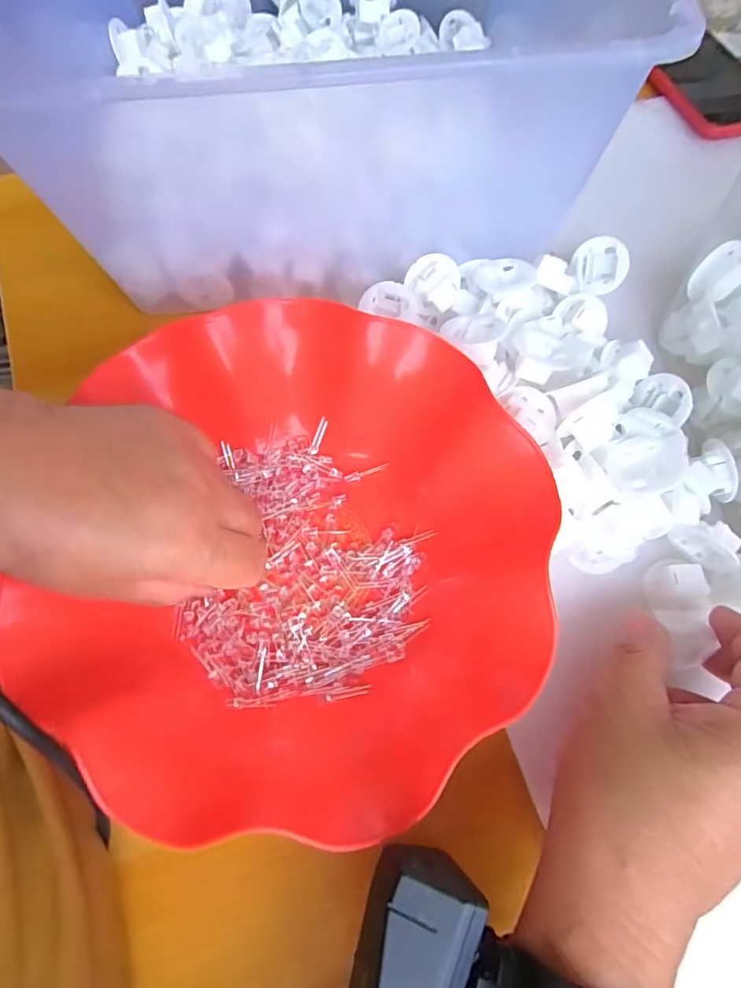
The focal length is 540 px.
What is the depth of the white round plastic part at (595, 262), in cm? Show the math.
Edge pixels: (568, 266), (629, 266)
Real size ≈ 3.8 cm
Size in the image = 629 - 568 = 61 px
Depth = focal length * real size / size in the image = 540 * 3.8 / 61 = 33.6 cm
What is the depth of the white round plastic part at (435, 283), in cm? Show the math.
Edge pixels: (415, 262), (459, 299)
Real size ≈ 3.2 cm
Size in the image = sqrt((459 - 415)^2 + (299 - 262)^2) = 57 px
Depth = focal length * real size / size in the image = 540 * 3.2 / 57 = 30.3 cm
